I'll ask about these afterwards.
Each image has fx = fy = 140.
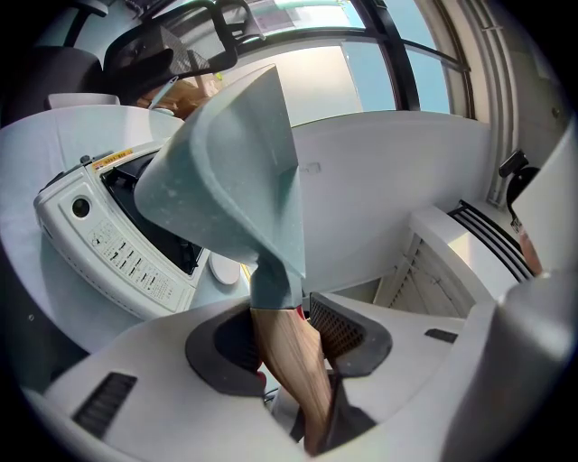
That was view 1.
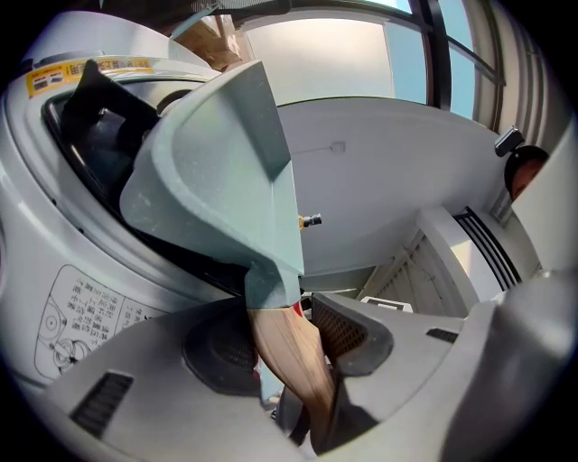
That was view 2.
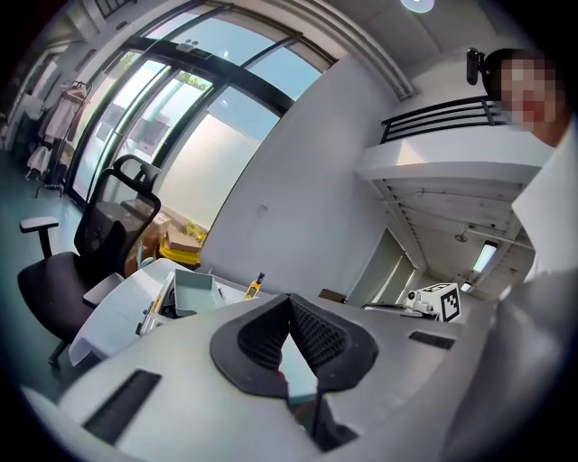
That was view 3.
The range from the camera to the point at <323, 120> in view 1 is 88.6 cm.
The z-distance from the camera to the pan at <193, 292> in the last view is 40.6 cm.
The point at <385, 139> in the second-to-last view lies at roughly 84.8 cm from the camera.
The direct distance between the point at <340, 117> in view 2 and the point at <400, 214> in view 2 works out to 131.6 cm.
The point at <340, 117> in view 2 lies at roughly 77.6 cm from the camera.
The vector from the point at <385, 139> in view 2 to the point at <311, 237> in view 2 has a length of 125.5 cm.
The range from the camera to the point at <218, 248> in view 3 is 129.0 cm.
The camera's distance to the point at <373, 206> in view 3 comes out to 195.7 cm.
